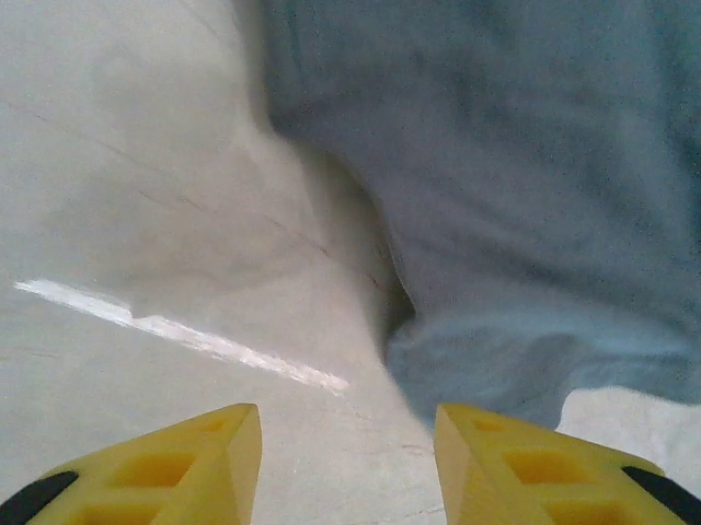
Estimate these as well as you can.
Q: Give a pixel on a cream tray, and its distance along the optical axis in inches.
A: I don't see a cream tray.
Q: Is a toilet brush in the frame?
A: No.
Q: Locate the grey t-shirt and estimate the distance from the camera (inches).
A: x=526, y=219, 6.3in
